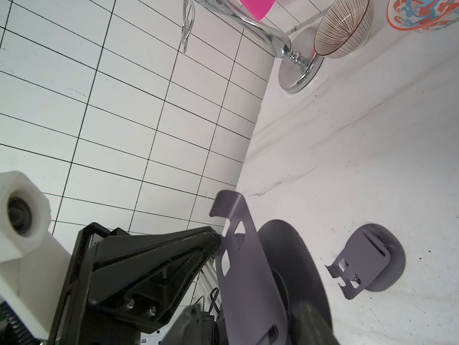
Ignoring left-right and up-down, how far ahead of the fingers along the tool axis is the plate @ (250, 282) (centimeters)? About 2.6 centimeters
